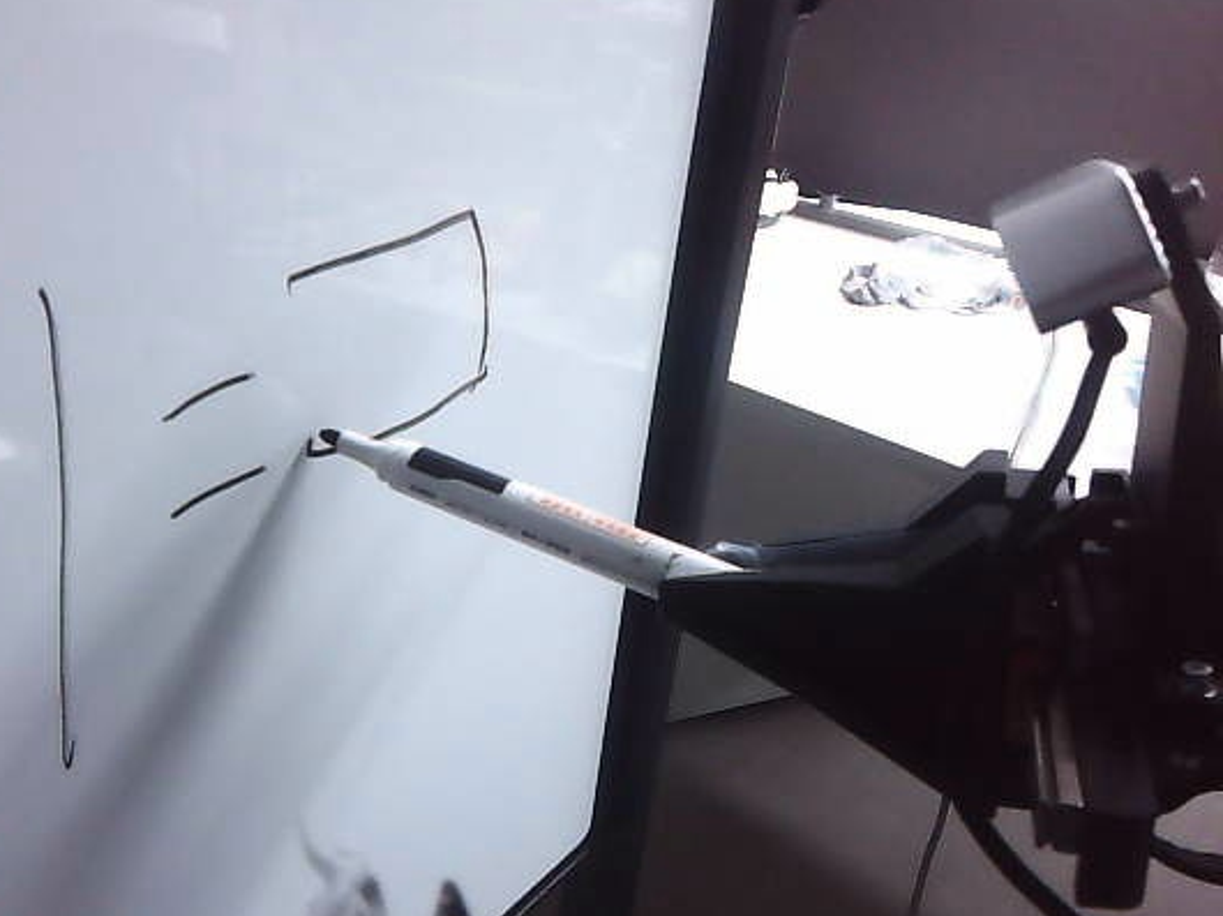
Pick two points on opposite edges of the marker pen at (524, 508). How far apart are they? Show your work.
Physical size: about 1.5 cm
Edge pixels: (512, 541), (533, 488)
Size in the image = sqrt((533 - 512)^2 + (541 - 488)^2) = 57 px
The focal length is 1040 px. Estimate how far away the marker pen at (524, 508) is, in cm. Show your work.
Depth = focal length * physical size / size in the image = 1040 * 1.5 / 57 = 27.4 cm
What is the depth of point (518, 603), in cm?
42.8
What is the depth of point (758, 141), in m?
0.410
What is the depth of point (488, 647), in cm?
42.0
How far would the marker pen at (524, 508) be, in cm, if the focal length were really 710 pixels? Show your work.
Depth = focal length * physical size / size in the image = 710 * 1.5 / 57 = 18.7 cm
